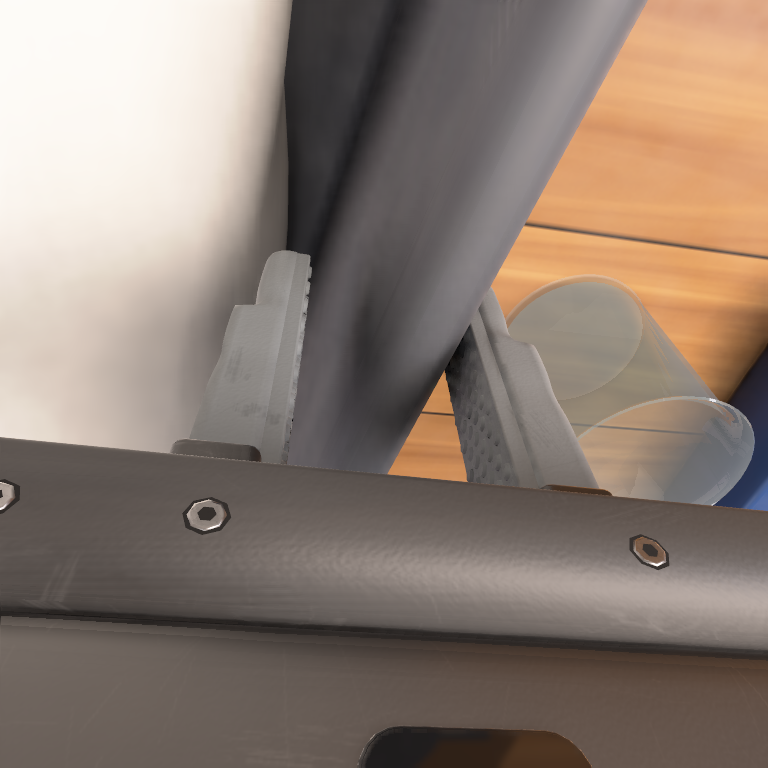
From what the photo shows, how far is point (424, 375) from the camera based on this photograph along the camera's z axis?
12.4 centimetres

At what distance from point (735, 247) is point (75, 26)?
0.311 meters

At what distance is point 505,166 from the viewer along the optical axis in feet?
0.317

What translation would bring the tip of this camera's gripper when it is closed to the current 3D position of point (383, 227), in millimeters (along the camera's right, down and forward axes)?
(2, -17, -7)

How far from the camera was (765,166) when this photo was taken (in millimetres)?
276

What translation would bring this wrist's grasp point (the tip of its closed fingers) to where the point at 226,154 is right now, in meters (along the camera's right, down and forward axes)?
(-0.049, -0.051, 0.030)

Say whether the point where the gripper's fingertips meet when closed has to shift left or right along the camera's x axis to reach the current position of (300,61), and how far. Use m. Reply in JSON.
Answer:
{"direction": "left", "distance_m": 0.030}

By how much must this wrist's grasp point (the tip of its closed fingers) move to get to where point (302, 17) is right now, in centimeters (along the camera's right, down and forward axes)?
(-2.8, -11.3, 5.7)

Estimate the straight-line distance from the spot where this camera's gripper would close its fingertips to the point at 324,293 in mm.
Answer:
66

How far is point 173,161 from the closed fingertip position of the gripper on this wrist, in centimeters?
8.3

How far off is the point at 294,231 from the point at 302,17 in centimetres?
8.4

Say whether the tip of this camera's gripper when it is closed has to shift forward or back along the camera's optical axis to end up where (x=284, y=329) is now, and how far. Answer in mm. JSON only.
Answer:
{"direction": "back", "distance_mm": 38}

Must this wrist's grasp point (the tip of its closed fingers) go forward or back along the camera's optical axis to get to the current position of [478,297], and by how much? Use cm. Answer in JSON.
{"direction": "back", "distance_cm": 3.5}

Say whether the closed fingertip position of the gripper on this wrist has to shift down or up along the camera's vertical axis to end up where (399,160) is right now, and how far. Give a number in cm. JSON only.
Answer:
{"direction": "up", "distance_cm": 3.4}

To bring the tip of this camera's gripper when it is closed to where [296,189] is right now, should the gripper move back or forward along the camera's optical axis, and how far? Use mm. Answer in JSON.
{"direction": "forward", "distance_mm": 96}

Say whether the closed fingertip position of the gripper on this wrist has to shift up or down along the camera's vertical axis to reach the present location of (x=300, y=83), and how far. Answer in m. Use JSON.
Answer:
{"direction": "up", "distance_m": 0.095}

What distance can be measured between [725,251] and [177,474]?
1.075 feet

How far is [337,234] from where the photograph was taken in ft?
0.713

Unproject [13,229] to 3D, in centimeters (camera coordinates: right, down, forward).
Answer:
(-11.8, -4.9, 17.9)

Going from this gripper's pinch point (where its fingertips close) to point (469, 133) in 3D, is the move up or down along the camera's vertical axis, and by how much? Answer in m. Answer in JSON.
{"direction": "up", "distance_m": 0.021}
